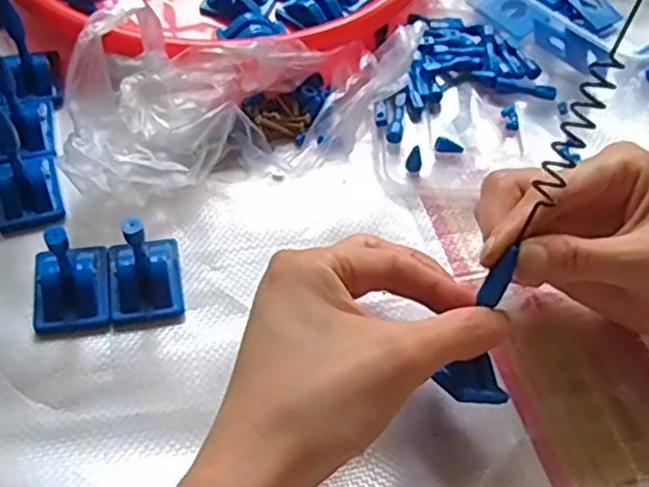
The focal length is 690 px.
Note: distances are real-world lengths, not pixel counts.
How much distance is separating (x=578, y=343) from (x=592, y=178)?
0.086 m

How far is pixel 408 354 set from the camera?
0.243 meters

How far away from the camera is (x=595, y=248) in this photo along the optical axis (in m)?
0.282

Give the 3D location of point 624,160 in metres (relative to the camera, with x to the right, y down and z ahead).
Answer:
(0.126, -0.035, 0.295)

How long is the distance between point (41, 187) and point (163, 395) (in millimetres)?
132

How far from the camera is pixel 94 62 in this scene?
1.120ft

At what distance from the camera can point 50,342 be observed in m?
0.314

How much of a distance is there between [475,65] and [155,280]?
0.249m

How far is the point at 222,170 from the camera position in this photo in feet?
1.259

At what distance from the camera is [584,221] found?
0.306 metres

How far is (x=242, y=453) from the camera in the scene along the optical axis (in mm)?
221

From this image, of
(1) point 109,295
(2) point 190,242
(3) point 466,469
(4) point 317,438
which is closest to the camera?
(4) point 317,438

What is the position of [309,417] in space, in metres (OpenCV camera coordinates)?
(-0.005, 0.057, 0.228)

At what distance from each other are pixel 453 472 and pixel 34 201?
0.242 metres

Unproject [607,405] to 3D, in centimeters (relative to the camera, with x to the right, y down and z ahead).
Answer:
(12.6, 7.2, 31.4)

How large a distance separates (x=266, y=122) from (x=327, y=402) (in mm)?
211

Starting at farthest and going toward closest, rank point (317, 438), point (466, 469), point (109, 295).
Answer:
point (109, 295) → point (466, 469) → point (317, 438)

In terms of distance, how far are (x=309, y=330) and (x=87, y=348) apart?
0.399 feet

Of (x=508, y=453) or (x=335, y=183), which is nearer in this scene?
(x=508, y=453)

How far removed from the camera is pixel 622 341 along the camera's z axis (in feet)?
1.103

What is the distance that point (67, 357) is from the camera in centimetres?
31.0

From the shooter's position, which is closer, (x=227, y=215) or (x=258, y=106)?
(x=227, y=215)

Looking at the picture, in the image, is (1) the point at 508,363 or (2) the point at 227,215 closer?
(1) the point at 508,363
